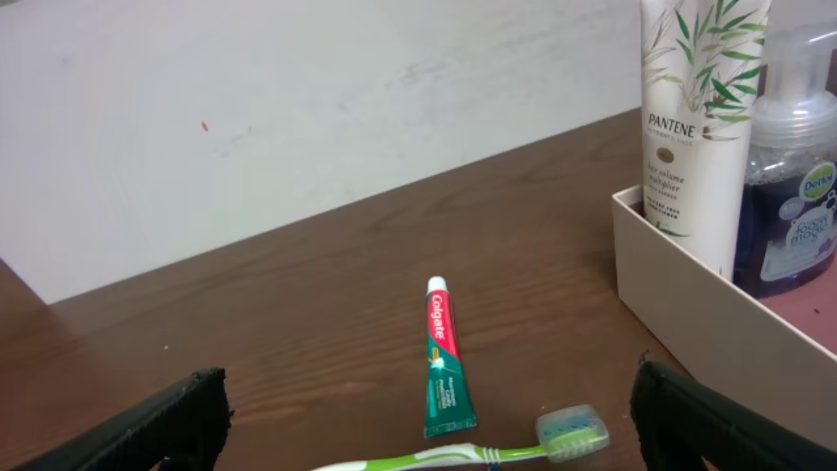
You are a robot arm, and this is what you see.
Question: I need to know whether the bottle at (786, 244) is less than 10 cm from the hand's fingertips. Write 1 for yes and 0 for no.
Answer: 0

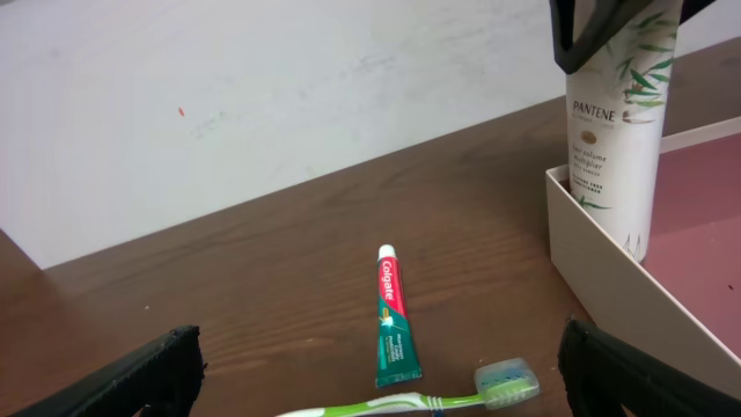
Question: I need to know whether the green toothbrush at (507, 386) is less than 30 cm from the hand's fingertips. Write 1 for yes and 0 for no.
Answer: 1

